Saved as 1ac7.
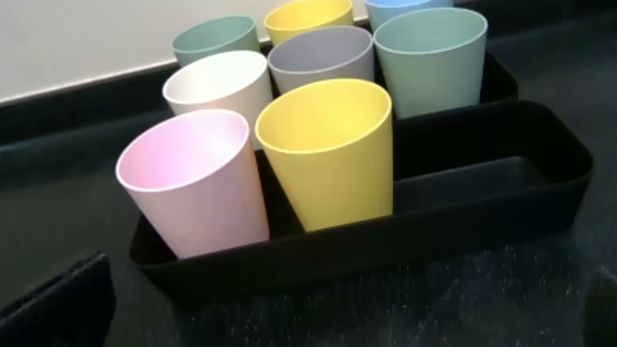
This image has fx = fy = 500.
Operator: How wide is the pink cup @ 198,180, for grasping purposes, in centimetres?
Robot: 6.6
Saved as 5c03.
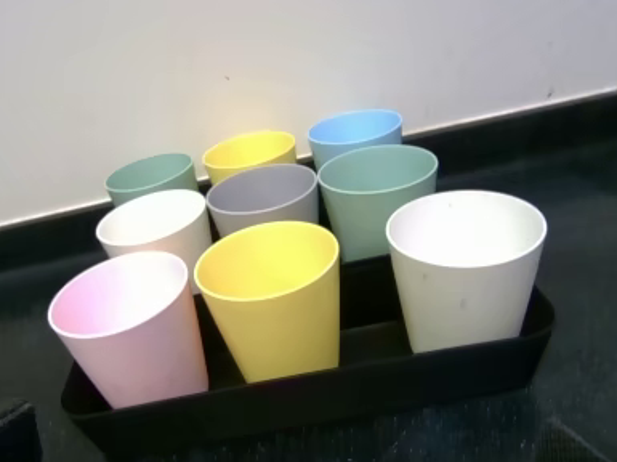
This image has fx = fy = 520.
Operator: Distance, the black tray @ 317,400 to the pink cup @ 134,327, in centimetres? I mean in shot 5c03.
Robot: 10.2
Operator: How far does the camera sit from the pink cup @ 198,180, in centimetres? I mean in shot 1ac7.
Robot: 24.5
